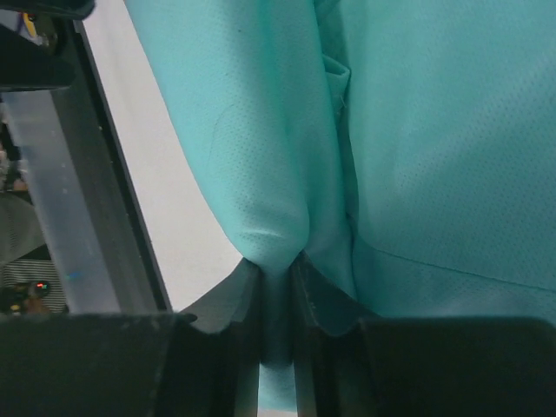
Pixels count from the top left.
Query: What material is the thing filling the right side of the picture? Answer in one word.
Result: Fabric
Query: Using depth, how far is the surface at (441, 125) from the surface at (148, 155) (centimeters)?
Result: 24.5
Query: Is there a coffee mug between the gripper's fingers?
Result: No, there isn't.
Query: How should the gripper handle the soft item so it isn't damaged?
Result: Pinch a fold of it gently and lift it slowly so it doesn't snag or stretch.
